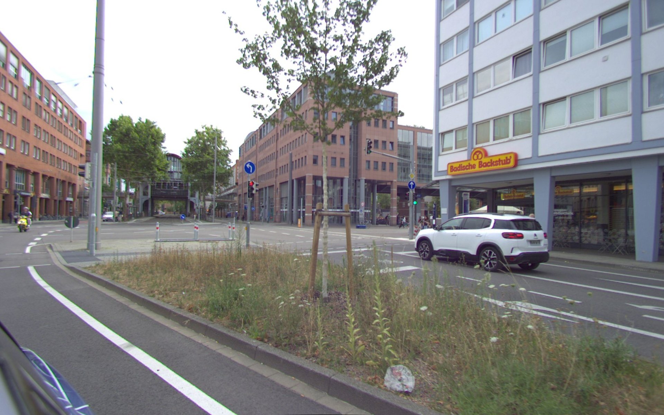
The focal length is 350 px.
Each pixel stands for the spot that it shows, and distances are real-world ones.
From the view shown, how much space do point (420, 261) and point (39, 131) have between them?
66.4 metres

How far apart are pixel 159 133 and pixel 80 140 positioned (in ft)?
129

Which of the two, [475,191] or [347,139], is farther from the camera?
[347,139]

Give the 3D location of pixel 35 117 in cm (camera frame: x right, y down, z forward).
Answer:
(-4365, -1288, 5161)

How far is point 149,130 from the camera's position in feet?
172

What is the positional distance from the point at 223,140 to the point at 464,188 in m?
54.5

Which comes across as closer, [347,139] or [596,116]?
[596,116]

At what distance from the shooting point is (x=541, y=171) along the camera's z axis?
16.1m

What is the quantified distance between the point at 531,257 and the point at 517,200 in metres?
13.9

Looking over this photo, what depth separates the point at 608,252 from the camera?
15.4 metres

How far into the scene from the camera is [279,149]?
202ft

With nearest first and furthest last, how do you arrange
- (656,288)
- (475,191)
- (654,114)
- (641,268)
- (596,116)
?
(656,288)
(641,268)
(654,114)
(596,116)
(475,191)

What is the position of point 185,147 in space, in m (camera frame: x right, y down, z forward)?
(-26.16, -10.66, 63.86)

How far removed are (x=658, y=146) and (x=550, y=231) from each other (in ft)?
23.2

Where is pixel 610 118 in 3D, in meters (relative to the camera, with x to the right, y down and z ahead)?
(10.90, -3.28, 13.27)

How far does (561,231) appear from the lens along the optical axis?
29.1 ft

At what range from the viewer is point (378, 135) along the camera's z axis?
170ft

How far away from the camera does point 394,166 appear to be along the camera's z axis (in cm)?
5293

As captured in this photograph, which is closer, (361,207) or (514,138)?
(514,138)

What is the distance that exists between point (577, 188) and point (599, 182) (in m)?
3.45

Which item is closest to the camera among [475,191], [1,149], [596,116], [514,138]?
[596,116]

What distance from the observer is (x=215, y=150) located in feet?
215

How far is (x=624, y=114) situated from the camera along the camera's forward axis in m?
12.9
